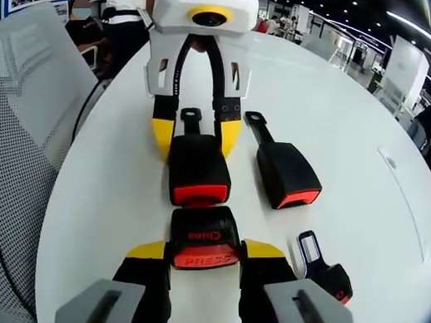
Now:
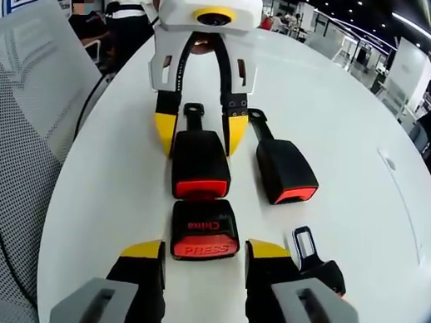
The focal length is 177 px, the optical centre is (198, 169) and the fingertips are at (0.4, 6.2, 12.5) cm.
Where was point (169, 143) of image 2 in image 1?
[167, 149]
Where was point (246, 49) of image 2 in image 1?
[240, 52]
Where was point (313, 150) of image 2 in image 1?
[314, 152]
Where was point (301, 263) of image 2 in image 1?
[307, 268]
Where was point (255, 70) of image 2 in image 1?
[248, 73]
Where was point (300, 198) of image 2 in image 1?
[304, 202]
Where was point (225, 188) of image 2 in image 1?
[226, 193]
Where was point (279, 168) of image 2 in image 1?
[280, 172]
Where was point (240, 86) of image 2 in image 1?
[234, 90]
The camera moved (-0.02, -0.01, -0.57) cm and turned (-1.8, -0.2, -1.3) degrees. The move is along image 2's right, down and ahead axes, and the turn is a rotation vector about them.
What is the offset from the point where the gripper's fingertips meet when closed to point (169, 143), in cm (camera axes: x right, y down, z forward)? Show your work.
Match in image 1: (167, 149)
Lens distortion: small
Without the rotation = (167, 149) rotated by (1.8, 0.2, 1.3) degrees = (168, 143)
Parallax in x = 168 - 169 = -1 px, too small to triangulate
Estimated depth ≈ 18.0 cm
Right of the camera ≈ -3.0 cm
Down from the camera ≈ -2.8 cm
Offset = (right, down, depth) - fingertips = (-3.0, -2.8, 18.0) - (0.4, 6.2, 12.5) = (-3.4, -9.0, 5.5) cm
Would the fingertips close on that exact spot? no
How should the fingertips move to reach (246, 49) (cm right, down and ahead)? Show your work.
Match in image 1: (240, 52)
Lens distortion: too large to triangulate
Estimated depth ≈ 13.8 cm
Right of the camera ≈ 4.7 cm
Down from the camera ≈ -11.7 cm
Offset = (right, down, depth) - fingertips = (4.7, -11.7, 13.8) - (0.4, 6.2, 12.5) = (4.3, -17.9, 1.3) cm
Would the fingertips close on that exact spot? no
